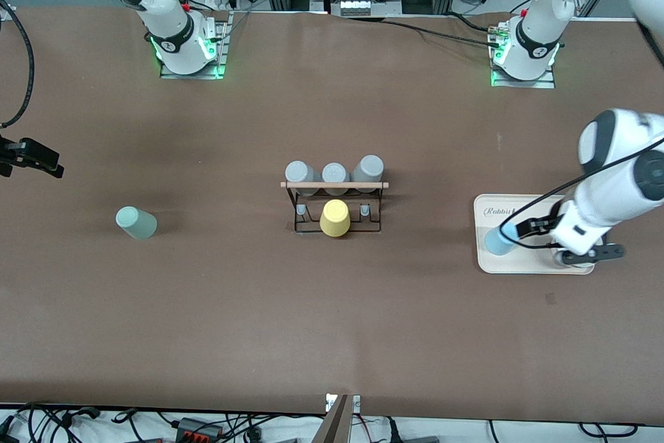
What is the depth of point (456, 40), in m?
1.310
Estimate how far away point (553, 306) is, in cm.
103.9
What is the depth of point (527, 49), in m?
1.164
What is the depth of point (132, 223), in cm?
103.4
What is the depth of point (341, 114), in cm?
122.4
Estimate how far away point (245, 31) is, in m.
1.324
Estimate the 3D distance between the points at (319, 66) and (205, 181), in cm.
49.6
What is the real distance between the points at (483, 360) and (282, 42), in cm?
110.5
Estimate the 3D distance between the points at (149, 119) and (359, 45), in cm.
68.3
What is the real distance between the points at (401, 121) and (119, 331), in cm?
94.4
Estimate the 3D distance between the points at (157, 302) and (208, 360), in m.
0.201
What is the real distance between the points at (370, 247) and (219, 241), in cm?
40.6
